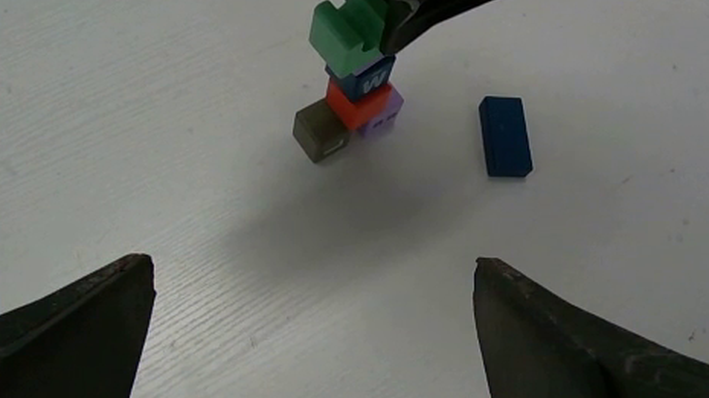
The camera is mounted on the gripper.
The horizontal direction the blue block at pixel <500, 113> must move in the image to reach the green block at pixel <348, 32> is left.
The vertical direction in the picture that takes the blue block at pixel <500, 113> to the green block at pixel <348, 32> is up.
